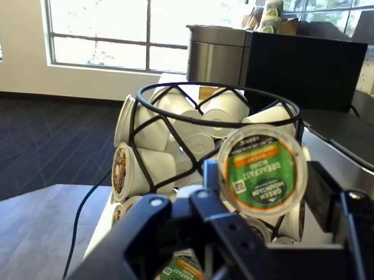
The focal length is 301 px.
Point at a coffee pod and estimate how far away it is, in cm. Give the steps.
Pixel: (264, 162)
Edges: (256, 123), (270, 217)
Size in pixels = sqrt((270 - 256)^2 + (217 - 123)^2) = 95 px
Real size ≈ 5.0 cm
Distance from the camera = focal length * real size / size in pixels = 301 * 5.0 / 95 = 15.8 cm
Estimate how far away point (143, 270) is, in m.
0.100
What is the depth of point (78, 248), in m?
1.641
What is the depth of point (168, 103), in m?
0.303
